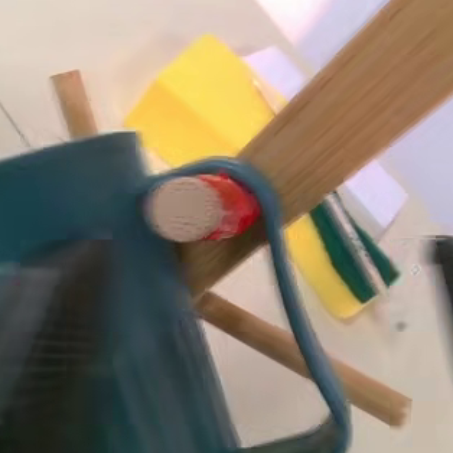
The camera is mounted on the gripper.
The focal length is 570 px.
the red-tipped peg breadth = 13 millimetres
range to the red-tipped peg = 108 millimetres
